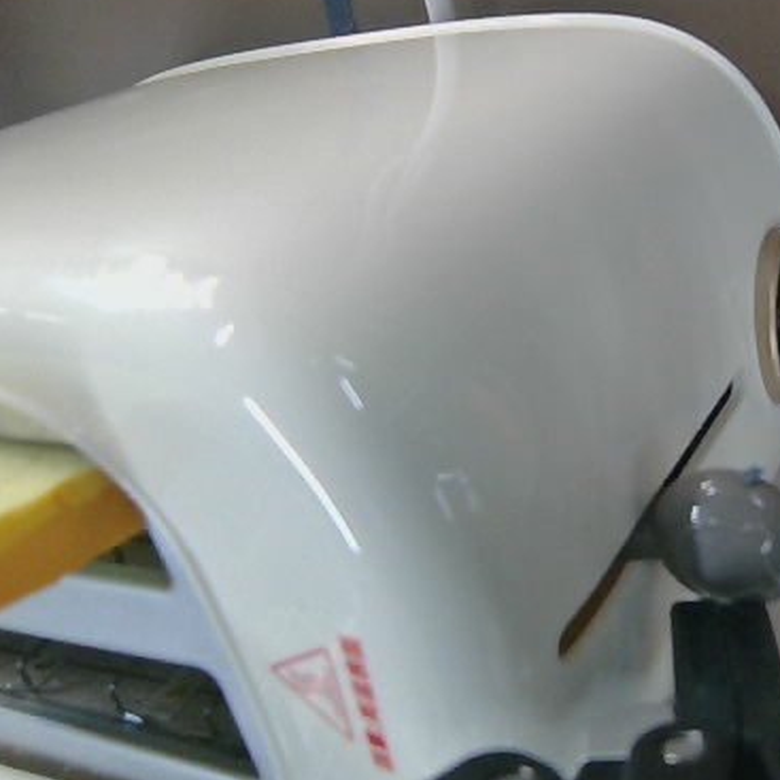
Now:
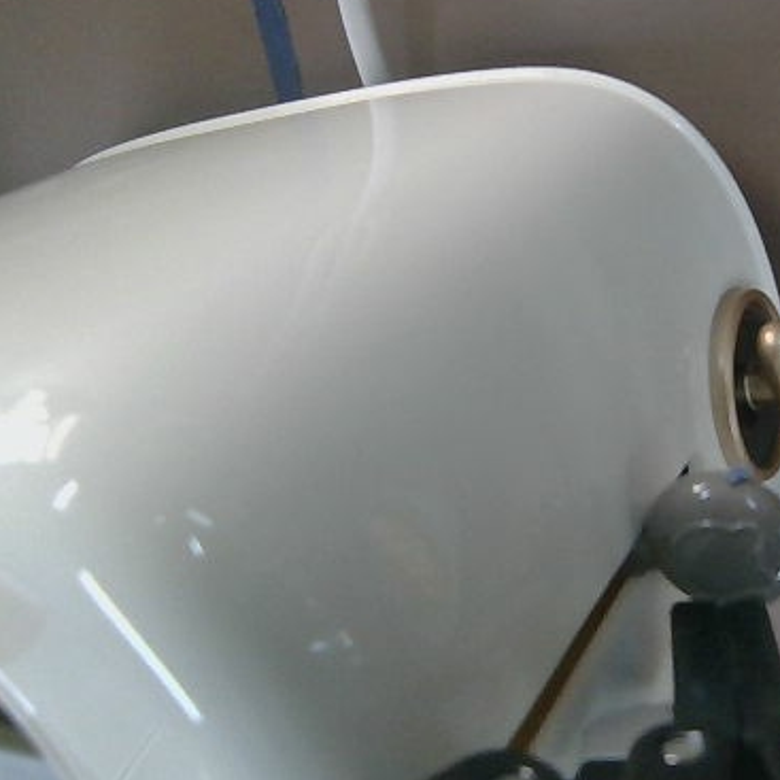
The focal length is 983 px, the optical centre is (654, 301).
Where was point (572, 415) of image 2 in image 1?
[631, 268]
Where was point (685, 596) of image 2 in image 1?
moved
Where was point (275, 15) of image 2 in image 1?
out of view
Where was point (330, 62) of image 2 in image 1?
out of view
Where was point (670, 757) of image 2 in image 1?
on the gripper
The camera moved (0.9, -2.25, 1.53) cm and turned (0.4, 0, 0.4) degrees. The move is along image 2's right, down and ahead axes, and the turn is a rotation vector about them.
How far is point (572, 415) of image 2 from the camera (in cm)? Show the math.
Same point in image 1: (631, 268)
Lens distortion: small
With the camera's turn undone = (631, 268) rotated by (-0.4, 0, -0.4) degrees = (631, 275)
Shift in y = 275 - 415 = -140 px
Pixels from centre = 275 - 301 = -26 px
Depth = (focal length · move down - pixels from centre · move ahead) / shift = (983 · (-2.25) - (-26) · 1.53) / (-140) = (-2211.75 - (-39.78)) / (-140) = -2171.97 / (-140) = 15.5 cm
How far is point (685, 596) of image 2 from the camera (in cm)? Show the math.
Same point in image 1: it moved, so can't triangulate
Depth ≈ 16.9 cm
